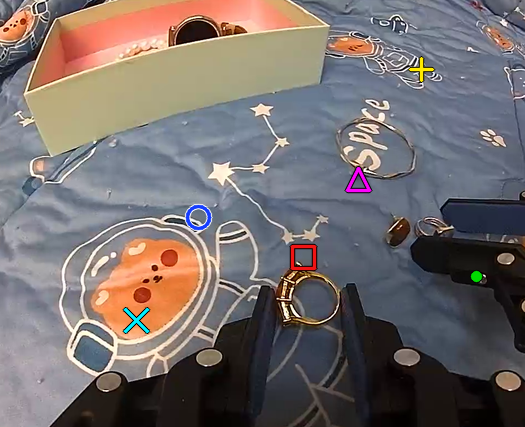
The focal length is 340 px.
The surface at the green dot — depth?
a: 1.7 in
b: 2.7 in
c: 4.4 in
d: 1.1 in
c
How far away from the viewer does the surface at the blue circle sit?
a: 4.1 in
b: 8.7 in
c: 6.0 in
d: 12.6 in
c
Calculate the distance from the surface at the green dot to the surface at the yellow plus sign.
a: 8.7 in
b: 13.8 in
a
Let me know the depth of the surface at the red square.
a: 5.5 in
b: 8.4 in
a
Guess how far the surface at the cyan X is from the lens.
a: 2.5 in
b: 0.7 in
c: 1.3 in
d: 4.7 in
d
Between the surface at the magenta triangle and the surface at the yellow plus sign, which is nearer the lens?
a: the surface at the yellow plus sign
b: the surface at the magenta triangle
b
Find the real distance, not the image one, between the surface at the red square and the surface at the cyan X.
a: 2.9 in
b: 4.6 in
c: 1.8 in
a
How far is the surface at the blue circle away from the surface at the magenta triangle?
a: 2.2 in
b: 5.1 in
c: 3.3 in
c
